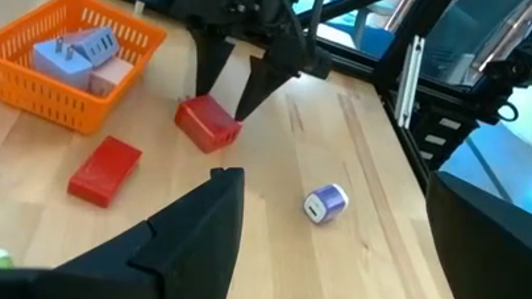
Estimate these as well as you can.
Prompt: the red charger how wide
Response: Width-wise, the red charger comes in at 6.6cm.

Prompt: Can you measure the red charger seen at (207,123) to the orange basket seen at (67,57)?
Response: The distance of the red charger from the orange basket is about 14.4cm.

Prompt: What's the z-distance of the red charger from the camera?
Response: The red charger has a depth from the camera of 44.7cm.

